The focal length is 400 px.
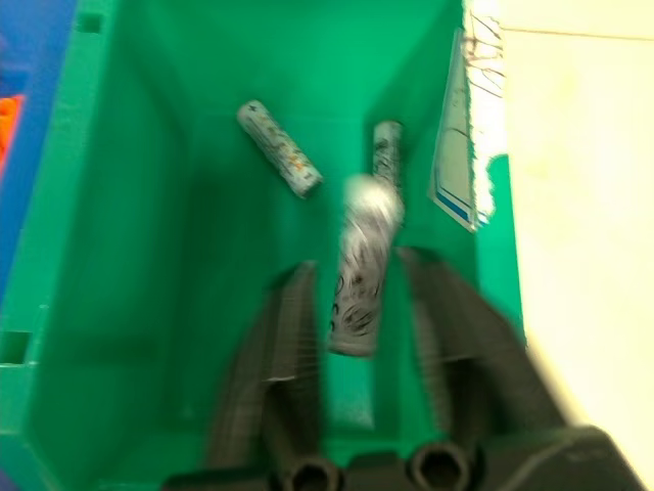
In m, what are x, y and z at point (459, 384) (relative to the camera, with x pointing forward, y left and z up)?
(0.067, -0.023, -0.023)

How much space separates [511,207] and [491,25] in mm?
65

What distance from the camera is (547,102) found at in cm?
23.7

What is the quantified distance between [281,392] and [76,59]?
0.11 meters

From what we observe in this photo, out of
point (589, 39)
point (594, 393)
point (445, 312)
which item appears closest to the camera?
point (445, 312)

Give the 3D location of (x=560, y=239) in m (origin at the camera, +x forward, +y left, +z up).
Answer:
(0.214, -0.128, 0.003)

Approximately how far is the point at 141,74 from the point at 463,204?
0.12 m

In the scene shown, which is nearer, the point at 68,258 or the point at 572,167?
the point at 68,258

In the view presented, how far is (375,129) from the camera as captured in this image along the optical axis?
213 mm

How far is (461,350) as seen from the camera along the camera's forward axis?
2.63 inches

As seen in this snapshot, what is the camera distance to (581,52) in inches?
9.88

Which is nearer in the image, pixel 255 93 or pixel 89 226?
pixel 89 226

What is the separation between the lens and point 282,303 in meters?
0.08

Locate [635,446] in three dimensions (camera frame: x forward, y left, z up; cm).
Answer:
(19.2, -15.0, -9.7)

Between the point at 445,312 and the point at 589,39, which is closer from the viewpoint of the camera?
the point at 445,312

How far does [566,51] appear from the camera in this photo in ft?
0.82

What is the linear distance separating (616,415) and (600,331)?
0.131ft

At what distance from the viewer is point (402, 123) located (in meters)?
0.21

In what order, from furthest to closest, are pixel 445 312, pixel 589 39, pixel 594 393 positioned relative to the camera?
1. pixel 589 39
2. pixel 594 393
3. pixel 445 312

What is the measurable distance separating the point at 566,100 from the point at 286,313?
0.804 ft

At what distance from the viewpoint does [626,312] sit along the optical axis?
209mm

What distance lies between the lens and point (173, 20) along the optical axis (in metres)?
0.15

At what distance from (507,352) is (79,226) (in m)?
0.10
